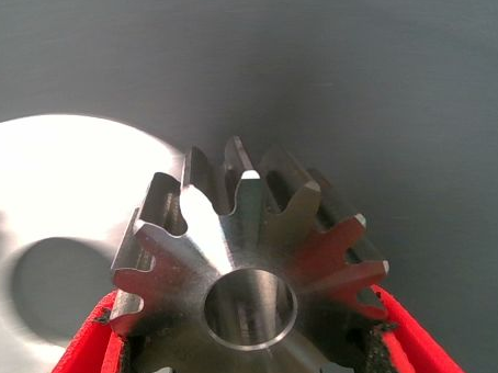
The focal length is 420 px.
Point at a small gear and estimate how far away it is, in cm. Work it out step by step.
Position in the image: (244, 286)
Edges: (144, 202), (327, 360)
Span in the image = √((327 − 144)² + (360 − 202)²) = 242 px
Real span ≈ 4.4 cm
Depth = focal length × real span / span in the image = 420 × 4.4 / 242 = 7.6 cm
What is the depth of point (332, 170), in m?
0.159
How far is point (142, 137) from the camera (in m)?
0.151
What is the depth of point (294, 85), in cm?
15.0
